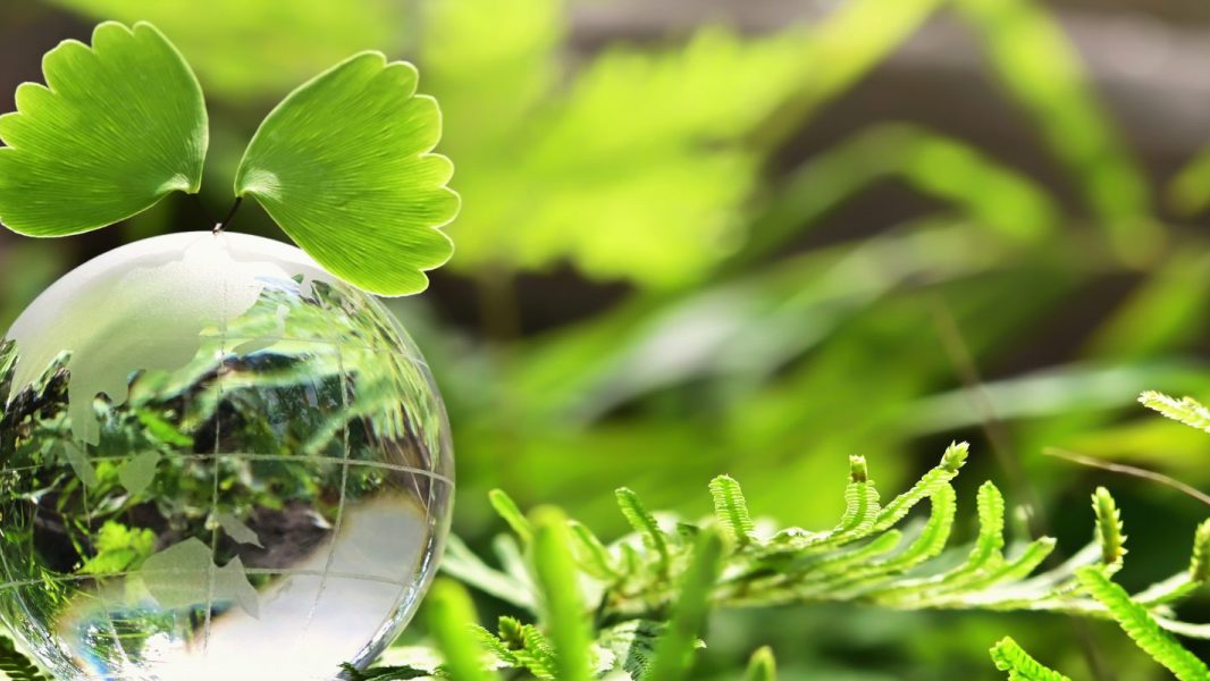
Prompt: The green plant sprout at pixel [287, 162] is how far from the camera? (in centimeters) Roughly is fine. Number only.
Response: 28

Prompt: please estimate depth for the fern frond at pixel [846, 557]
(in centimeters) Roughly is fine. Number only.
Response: 29

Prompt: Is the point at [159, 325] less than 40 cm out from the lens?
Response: Yes

